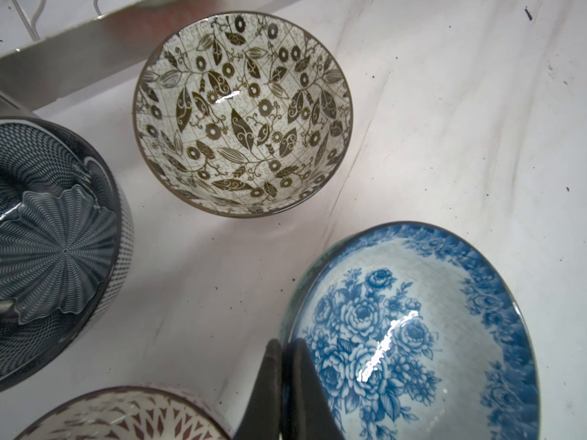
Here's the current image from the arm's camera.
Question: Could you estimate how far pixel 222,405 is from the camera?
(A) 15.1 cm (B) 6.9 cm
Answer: (A)

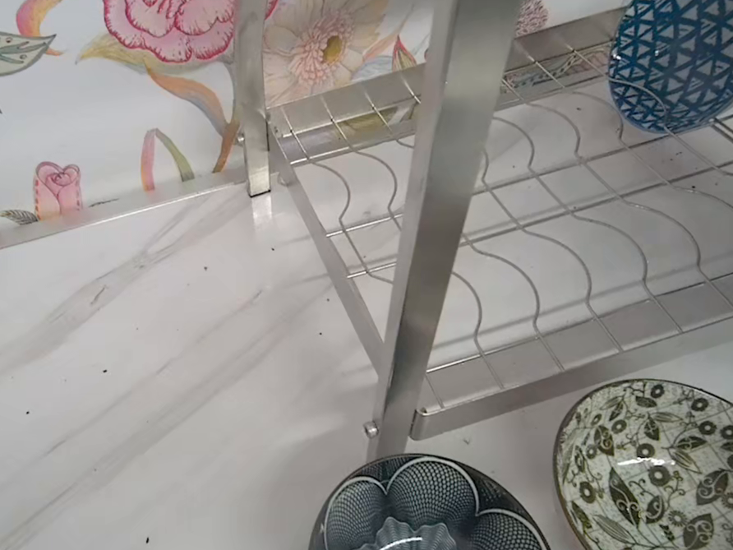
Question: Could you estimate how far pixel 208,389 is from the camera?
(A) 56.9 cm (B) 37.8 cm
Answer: (B)

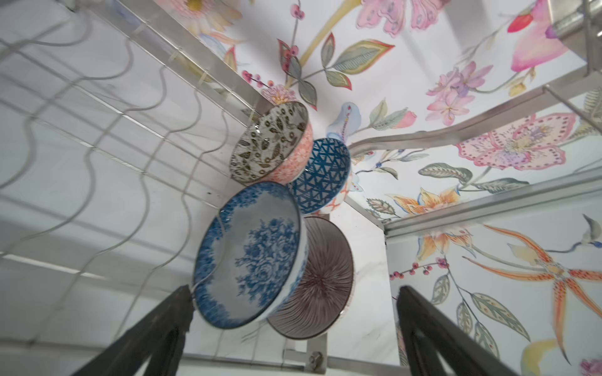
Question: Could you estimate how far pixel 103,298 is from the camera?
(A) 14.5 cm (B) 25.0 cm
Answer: (A)

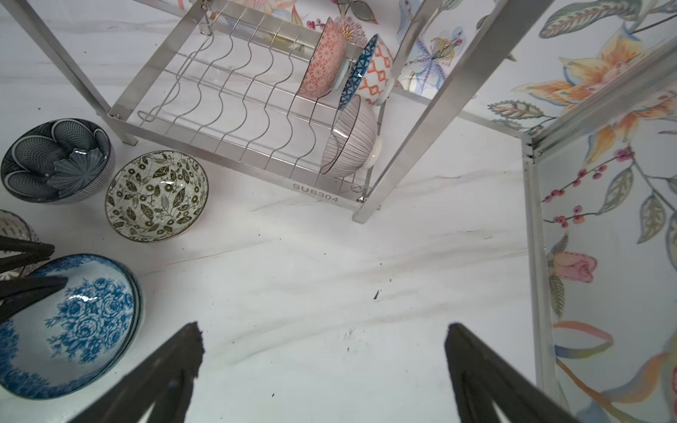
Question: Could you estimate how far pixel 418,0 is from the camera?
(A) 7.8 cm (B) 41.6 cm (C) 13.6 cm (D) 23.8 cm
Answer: (B)

